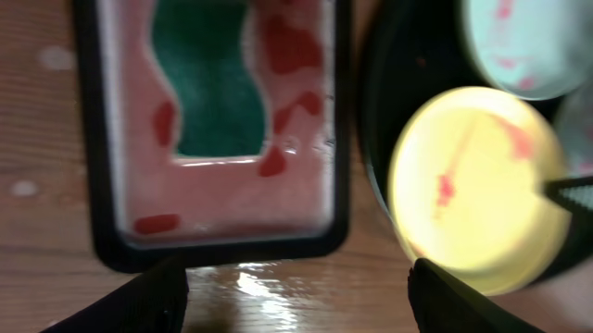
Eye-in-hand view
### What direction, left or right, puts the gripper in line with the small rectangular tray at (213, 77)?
Left

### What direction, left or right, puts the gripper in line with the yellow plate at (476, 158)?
Right

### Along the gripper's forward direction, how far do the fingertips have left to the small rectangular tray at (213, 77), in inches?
6.9 in

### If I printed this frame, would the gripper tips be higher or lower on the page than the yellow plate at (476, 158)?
Lower

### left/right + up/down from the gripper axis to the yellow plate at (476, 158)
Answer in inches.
Right by 7.0 in, down by 2.0 in

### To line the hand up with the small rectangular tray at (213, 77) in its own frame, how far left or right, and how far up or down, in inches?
Left by 2.6 in, up by 1.2 in

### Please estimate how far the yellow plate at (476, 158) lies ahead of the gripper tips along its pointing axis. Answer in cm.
20.0 cm

